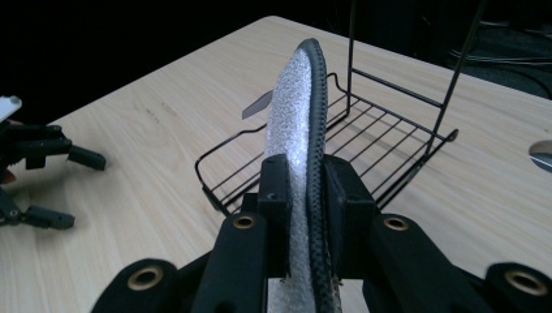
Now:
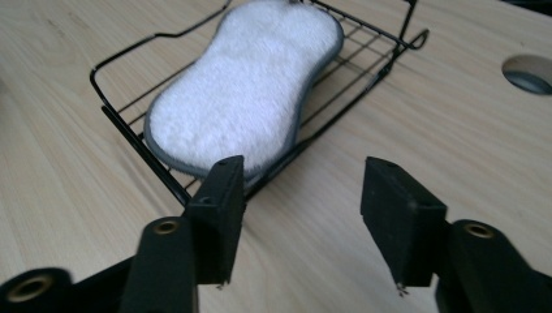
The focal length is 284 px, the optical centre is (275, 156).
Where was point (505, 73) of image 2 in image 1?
[533, 155]
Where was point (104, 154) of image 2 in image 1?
[195, 222]
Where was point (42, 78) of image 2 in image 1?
[144, 157]
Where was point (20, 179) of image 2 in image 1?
[132, 240]
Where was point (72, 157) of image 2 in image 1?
[170, 223]
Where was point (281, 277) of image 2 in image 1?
out of view
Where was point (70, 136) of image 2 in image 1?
[168, 205]
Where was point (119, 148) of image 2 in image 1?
[206, 217]
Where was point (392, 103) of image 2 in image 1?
[432, 184]
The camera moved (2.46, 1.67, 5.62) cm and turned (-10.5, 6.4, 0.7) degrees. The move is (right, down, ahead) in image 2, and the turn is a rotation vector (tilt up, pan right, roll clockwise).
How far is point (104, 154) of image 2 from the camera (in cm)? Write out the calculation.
Same point in image 1: (195, 222)
Lens distortion: small
With the camera's turn undone = (195, 222) rotated by (10.5, -6.4, -0.7) degrees = (163, 171)
Parallax in x = 163 - 104 = 59 px
Pixels from centre = 163 - 275 = -112 px
Depth = (focal length * move right - pixels from centre * move ahead) / parallax = (284 * 2.46 - (-112) * 5.62) / 59 = (698.64 - (-629.44)) / 59 = 1328.08 / 59 = 22.5 cm
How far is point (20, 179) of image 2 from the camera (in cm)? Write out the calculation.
Same point in image 1: (132, 240)
Lens distortion: small
With the camera's turn undone = (132, 240) rotated by (10.5, -6.4, -0.7) degrees = (97, 191)
Parallax in x = 97 - 20 = 77 px
Pixels from centre = 97 - 275 = -178 px
Depth = (focal length * move right - pixels from centre * move ahead) / parallax = (284 * 2.46 - (-178) * 5.62) / 77 = (698.64 - (-1000.36)) / 77 = 1699 / 77 = 22.1 cm
